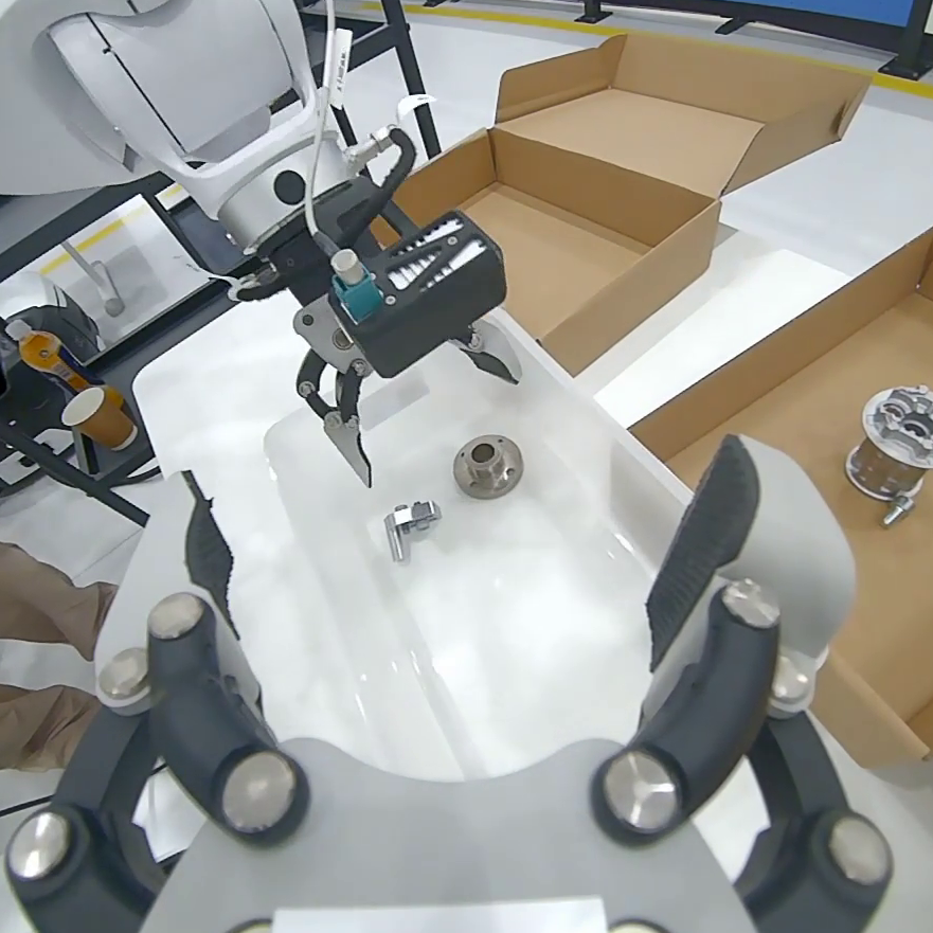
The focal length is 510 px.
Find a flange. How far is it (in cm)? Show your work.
Pixel: (487, 469)
Endpoints: (453, 467), (523, 467)
Span in the image = 523 - 453 = 70 px
Physical span ≈ 5.5 cm
Depth = focal length × physical span / span in the image = 510 × 5.5 / 70 = 40.1 cm
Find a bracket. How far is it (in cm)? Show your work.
Pixel: (405, 518)
Endpoints: (389, 547), (425, 501)
Span in the image = √((425 - 389)² + (547 - 501)²) = 58 px
Physical span ≈ 4.2 cm
Depth = focal length × physical span / span in the image = 510 × 4.2 / 58 = 36.9 cm
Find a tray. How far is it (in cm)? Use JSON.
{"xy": [552, 622], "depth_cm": 32.5}
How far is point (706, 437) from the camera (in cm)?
37.5
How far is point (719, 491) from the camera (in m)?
0.09
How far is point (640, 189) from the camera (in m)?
0.48
